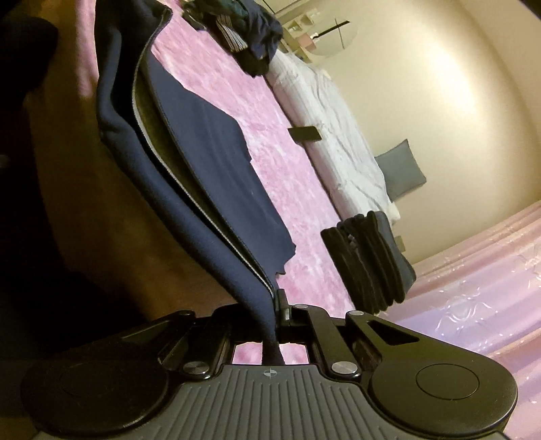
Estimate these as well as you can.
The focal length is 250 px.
the surface at (396,178) farther than the surface at (192,305) by:
1.70 meters
the surface at (442,207) distance to camera:
1.91 meters
the surface at (443,318) depth from viewpoint:
1.24 meters
depth reading for the surface at (124,249):
0.22 meters
